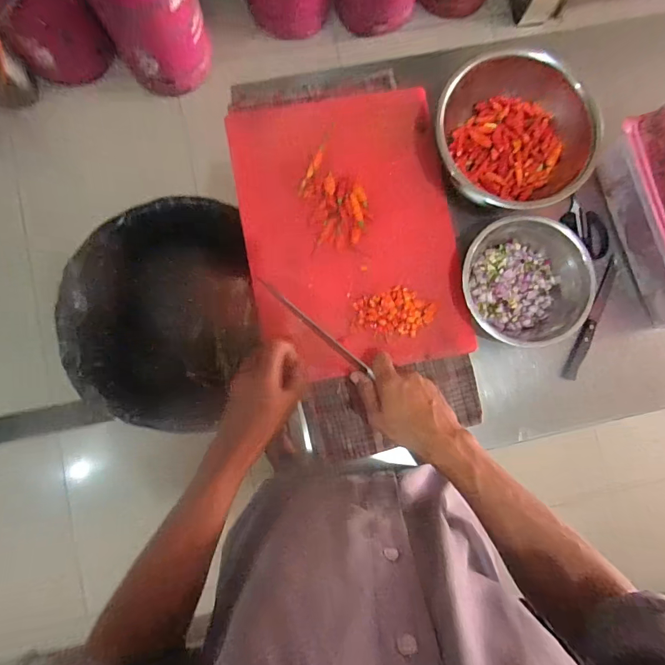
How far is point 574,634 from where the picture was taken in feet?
1.119

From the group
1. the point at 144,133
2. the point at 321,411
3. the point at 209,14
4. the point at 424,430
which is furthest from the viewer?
the point at 144,133

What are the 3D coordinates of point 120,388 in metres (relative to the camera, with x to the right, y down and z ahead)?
(-0.437, 0.116, 0.841)

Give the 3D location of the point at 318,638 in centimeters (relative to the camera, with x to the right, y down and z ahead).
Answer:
(-0.8, 17.6, 23.2)

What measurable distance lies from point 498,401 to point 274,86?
0.567m

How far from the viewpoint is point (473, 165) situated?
0.598 meters

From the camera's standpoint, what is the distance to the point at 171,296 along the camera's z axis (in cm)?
88.6

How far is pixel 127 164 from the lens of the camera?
1739 millimetres

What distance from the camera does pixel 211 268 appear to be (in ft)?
2.976

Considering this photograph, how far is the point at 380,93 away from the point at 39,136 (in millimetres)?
1459

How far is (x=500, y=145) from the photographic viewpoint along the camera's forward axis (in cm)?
59.0

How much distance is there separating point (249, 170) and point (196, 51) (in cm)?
108.0

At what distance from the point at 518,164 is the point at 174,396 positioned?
0.769 metres

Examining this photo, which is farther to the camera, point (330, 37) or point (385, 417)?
point (330, 37)

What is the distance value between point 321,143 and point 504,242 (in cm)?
29.0

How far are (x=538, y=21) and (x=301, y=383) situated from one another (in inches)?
67.97

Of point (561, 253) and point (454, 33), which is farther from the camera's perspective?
point (454, 33)

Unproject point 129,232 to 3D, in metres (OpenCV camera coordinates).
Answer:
(-0.417, -0.204, 0.843)

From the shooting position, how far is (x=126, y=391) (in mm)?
847

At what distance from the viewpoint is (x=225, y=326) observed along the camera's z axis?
3.065 ft

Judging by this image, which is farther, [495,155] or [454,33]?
[454,33]

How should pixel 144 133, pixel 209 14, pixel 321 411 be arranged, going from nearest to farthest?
pixel 321 411, pixel 209 14, pixel 144 133

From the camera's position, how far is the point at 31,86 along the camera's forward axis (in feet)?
4.551
